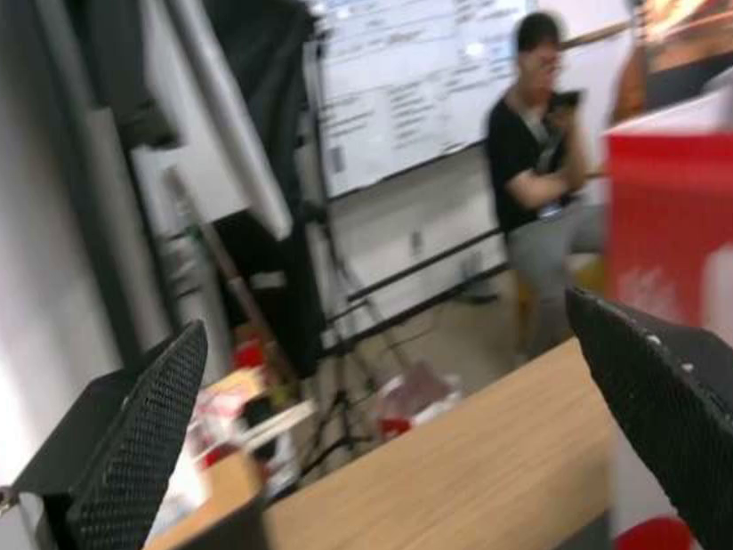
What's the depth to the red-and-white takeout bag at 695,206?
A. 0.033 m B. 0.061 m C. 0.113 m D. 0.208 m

D.

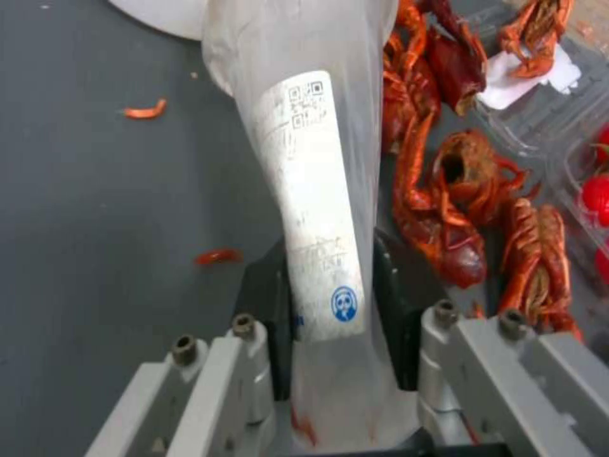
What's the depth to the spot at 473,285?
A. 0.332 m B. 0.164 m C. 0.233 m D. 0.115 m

B.

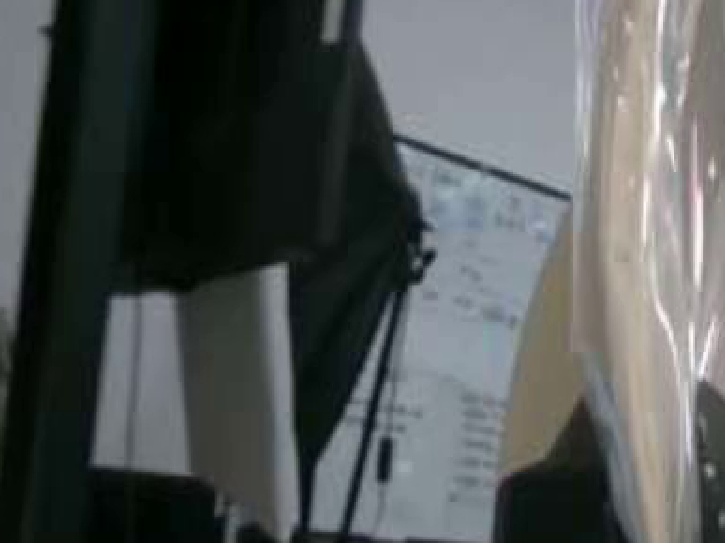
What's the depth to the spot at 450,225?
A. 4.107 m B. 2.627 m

B.

